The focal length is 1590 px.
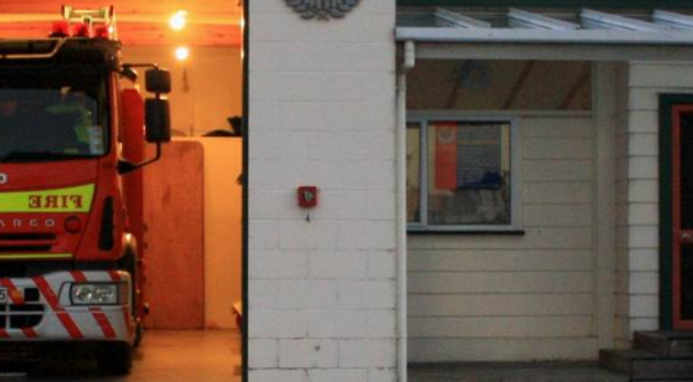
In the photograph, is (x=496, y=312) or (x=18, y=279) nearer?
(x=18, y=279)

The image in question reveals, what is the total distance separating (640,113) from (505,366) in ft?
8.67

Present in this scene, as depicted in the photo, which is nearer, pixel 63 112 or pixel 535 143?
pixel 63 112

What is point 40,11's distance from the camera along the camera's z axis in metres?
16.7

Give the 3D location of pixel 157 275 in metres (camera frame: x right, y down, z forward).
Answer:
(-2.11, 0.94, 17.79)

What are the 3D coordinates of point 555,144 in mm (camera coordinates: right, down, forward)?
(1981, -438, 15034)

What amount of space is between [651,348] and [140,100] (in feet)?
16.5

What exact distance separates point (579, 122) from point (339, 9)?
156 inches

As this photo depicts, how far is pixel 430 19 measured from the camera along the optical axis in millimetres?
14122

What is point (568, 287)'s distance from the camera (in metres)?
15.0

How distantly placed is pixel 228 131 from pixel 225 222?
110 cm

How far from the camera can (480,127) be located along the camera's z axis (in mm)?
15000

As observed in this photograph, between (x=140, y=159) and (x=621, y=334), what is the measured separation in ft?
15.5

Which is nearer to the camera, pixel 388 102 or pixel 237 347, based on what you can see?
pixel 388 102

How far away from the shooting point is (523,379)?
13.8 meters

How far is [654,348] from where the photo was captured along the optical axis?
1403 centimetres

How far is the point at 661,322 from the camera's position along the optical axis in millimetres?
14594

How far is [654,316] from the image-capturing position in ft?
47.8

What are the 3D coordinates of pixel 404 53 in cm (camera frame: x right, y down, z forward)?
(44, -103, 1193)

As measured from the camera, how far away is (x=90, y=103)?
1265cm

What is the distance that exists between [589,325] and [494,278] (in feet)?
3.38
